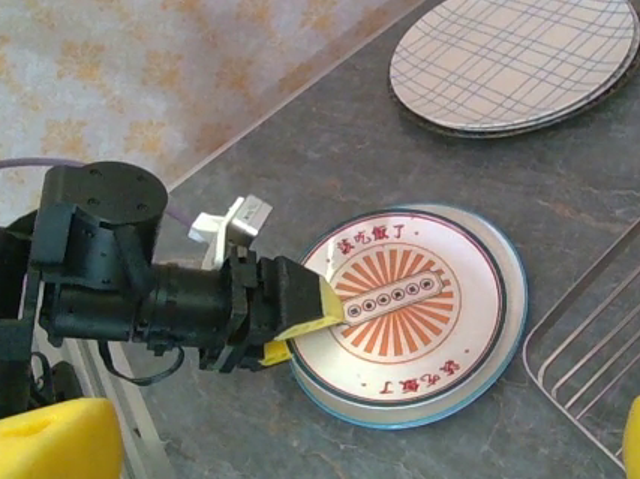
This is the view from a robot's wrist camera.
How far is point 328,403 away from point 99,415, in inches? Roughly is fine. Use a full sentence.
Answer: A string stretched from point 328,403 to point 99,415 would measure 15 inches.
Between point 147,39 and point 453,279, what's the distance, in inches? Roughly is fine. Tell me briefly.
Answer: The Euclidean distance from point 147,39 to point 453,279 measures 19 inches.
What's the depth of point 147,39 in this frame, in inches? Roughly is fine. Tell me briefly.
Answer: The camera's distance to point 147,39 comes out to 28 inches.
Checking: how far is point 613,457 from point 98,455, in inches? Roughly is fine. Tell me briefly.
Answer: distance from point 613,457 to point 98,455 is roughly 15 inches
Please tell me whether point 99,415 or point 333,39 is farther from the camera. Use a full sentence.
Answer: Comparing point 99,415 with point 333,39, the object at greater depth is point 333,39.
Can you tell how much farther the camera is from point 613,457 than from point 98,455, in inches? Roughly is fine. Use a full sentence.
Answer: Taking point 98,455 as the reference, point 613,457 is farther away by 11 inches.
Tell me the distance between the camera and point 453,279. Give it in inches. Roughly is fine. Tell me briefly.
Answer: The camera is separated from point 453,279 by 19 inches.
